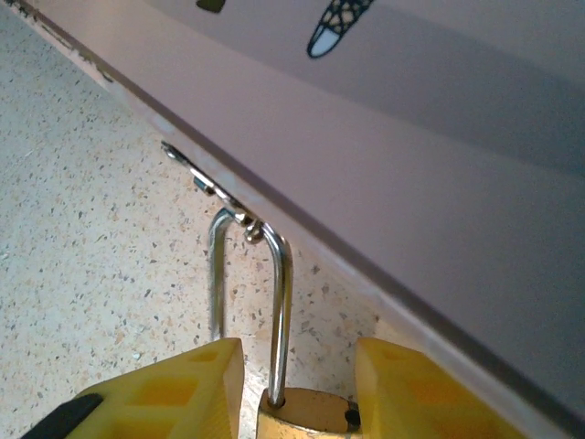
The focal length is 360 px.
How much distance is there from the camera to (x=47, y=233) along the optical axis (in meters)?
0.207

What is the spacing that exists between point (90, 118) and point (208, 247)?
132mm

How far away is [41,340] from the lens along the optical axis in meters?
0.186

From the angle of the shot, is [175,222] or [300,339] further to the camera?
[175,222]

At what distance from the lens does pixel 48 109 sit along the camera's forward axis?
0.241 metres

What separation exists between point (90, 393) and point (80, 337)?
0.426 ft

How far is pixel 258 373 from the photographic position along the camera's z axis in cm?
12.8

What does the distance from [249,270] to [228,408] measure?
0.067m

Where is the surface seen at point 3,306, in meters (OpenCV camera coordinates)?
(-0.172, 0.049, 0.209)

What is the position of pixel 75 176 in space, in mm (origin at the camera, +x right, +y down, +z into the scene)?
(-128, -27, 208)

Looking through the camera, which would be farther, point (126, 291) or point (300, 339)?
point (126, 291)

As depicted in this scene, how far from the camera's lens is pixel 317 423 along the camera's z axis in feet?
0.303

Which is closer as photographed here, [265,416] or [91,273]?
[265,416]

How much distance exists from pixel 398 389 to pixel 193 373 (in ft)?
0.133

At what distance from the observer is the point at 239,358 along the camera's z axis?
8.8 centimetres

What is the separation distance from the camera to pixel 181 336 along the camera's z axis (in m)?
0.147

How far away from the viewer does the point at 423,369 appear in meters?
0.073
